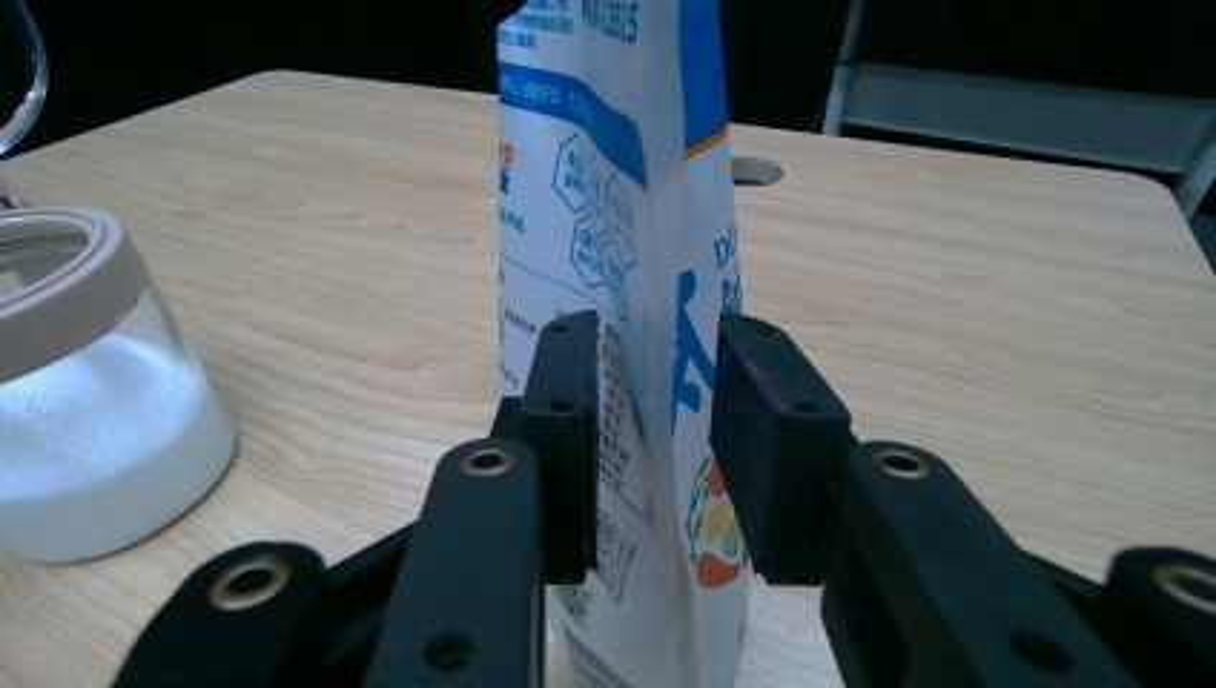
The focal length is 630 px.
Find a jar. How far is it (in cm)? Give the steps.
Pixel: (116, 419)
Edges: (117, 222), (117, 548)
Size in pixels = 548 - 222 = 326 px
True size ~ 10.6 cm
Distance = focal length * true size / size in pixels = 630 * 10.6 / 326 = 20.5 cm
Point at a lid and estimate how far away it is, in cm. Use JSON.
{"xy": [73, 268], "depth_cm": 17.2}
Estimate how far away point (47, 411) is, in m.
0.17
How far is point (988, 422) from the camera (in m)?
0.24
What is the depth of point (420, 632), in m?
0.05
